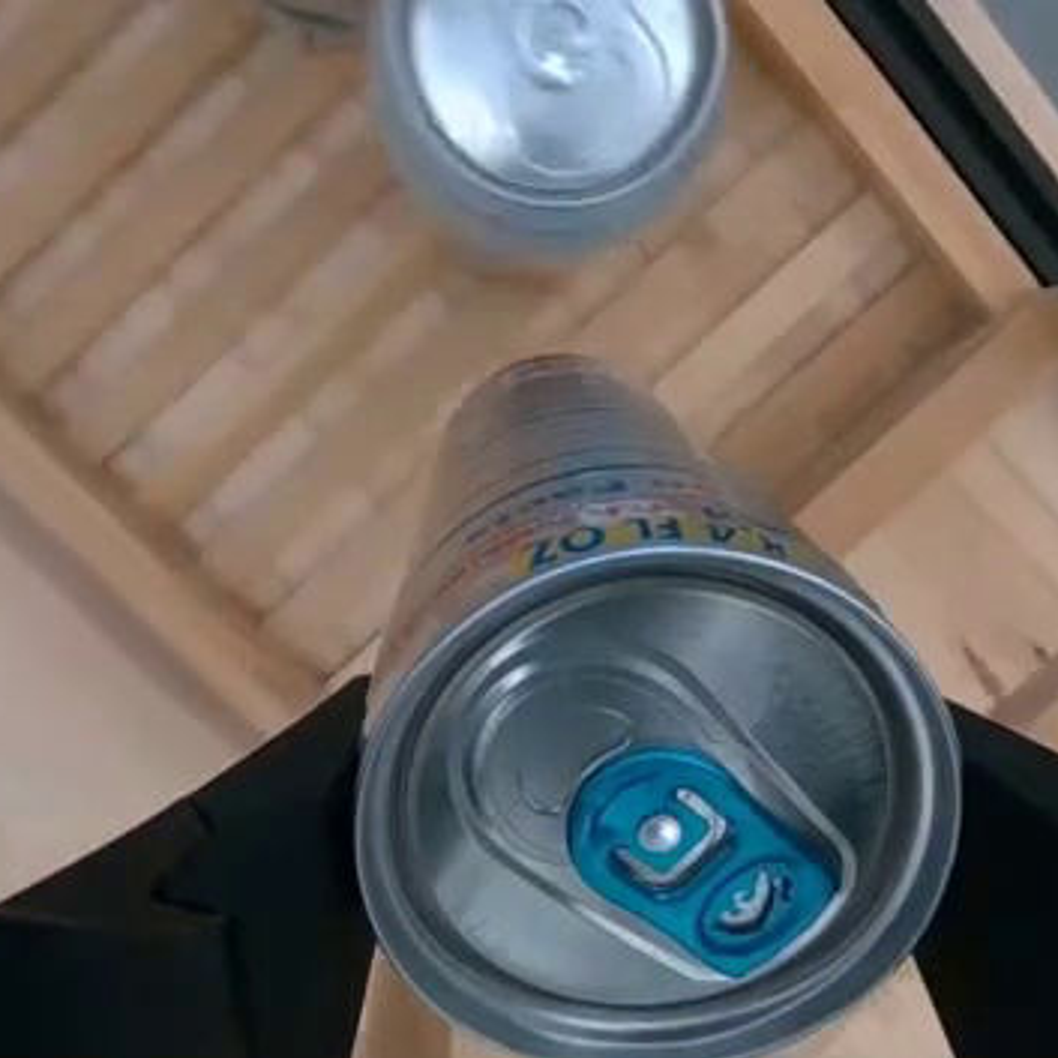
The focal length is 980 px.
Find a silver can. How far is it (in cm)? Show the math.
Location: (546, 100)
Edge pixels: (382, 130), (714, 130)
Apparent span = 714 − 382 = 332 px
True span ≈ 5.7 cm
Depth = focal length × true span ÷ apparent span = 980 × 5.7 ÷ 332 = 16.8 cm
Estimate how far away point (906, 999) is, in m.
0.343
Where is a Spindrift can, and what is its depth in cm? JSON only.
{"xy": [660, 780], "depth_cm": 7.9}
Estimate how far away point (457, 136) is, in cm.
16.1
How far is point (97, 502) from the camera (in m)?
0.275
